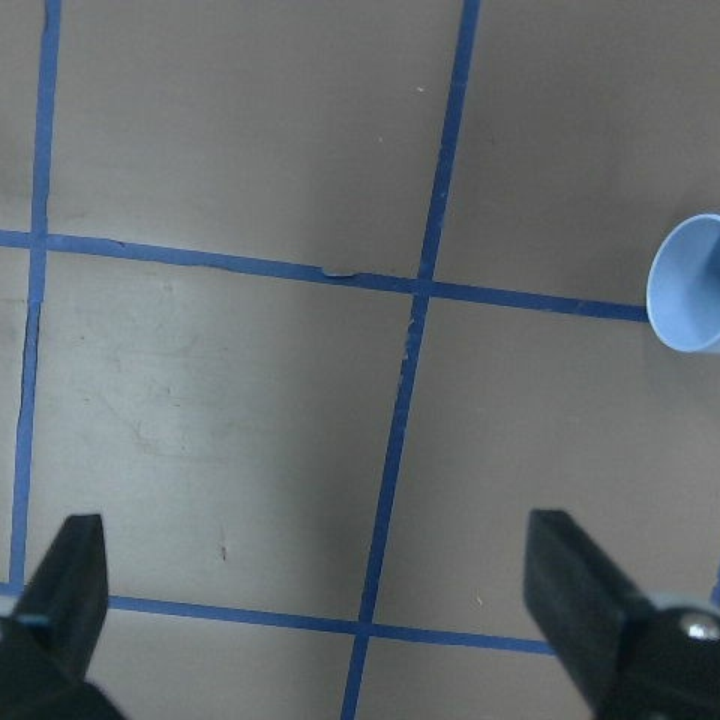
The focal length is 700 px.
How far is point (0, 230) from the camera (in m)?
0.426
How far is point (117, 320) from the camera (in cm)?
43.8
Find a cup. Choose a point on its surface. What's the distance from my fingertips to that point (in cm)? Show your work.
Where the fingertips would meet: pixel (314, 528), depth ≈ 15.9 cm
Cup: pixel (690, 276), depth ≈ 43.0 cm
Forward = object depth − fingertip depth = 43.0 − 15.9 = 27.1 cm
Right of the fingertips ≈ 25.1 cm
Down from the fingertips ≈ -8.8 cm
Total distance = √(forward² + right² + down²) = √(27.1² + 25.1² + (-8.8)²) = 38.0 cm
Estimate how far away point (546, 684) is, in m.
0.493
